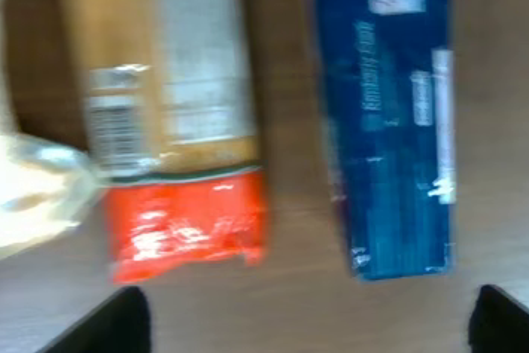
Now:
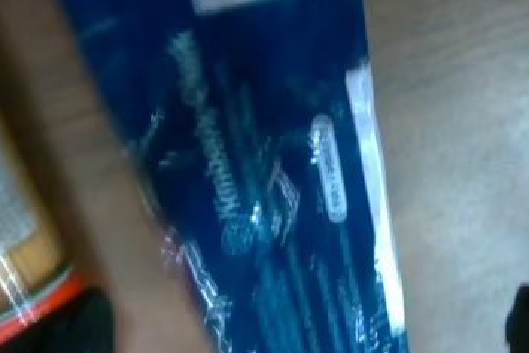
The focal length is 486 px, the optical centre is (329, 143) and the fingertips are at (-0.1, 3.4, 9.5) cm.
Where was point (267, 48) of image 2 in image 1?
[401, 32]
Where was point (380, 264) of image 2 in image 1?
[440, 158]
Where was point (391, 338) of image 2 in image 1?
[438, 204]
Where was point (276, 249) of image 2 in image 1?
[388, 133]
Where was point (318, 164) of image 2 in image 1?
[416, 94]
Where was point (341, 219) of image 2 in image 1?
[422, 125]
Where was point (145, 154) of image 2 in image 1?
[331, 72]
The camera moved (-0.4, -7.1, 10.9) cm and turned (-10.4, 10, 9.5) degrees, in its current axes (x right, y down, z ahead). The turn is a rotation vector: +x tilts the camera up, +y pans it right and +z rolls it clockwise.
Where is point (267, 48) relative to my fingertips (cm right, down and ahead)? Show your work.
In image 1: (401, 32)
Lens distortion: small
Corrected for the turn = (401, 32) rotated by (10.4, -10, -9.5) degrees = (290, -69)
Disparity in y = -69 − 48 = -117 px
Pixels from centre = -69 − 143 = -212 px
Depth = (focal length × move down − pixels from centre × move ahead) / disparity = (486 × (-7.1) − (-212) × 10.9) / (-117) = (-3450.6 − (-2310.8)) / (-117) = -1139.8 / (-117) = 9.7 cm
Right of the camera = (x − centre x) × depth / focal length = (267 − 329) × 9.7 / 486 = -1.2 cm
Down from the camera = (y − centre y) × depth / focal length = (48 − 143) × 9.7 / 486 = -1.9 cm
Offset = (right, down, depth) − fingertips = (-1.2, -1.9, 9.7) − (-0.1, 3.4, 9.5) = (-1.1, -5.3, 0.2) cm
Would closing now pinch that exact spot? no
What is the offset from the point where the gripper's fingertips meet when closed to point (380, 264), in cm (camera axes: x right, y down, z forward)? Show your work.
In image 1: (440, 158)
Lens distortion: small
Corrected for the turn = (440, 158) rotated by (10.4, -10, -9.5) degrees = (348, 59)
Disparity in y = 59 − 264 = -205 px
Pixels from centre = 59 − 143 = -84 px
Depth = (focal length × move down − pixels from centre × move ahead) / disparity = (486 × (-7.1) − (-84) × 10.9) / (-205) = (-3450.6 − (-915.6)) / (-205) = -2535 / (-205) = 12.4 cm
Right of the camera = (x − centre x) × depth / focal length = (380 − 329) × 12.4 / 486 = 1.3 cm
Down from the camera = (y − centre y) × depth / focal length = (264 − 143) × 12.4 / 486 = 3.1 cm
Offset = (right, down, depth) − fingertips = (1.3, 3.1, 12.4) − (-0.1, 3.4, 9.5) = (1.4, -0.3, 2.9) cm
Would closing now pinch that exact spot? no
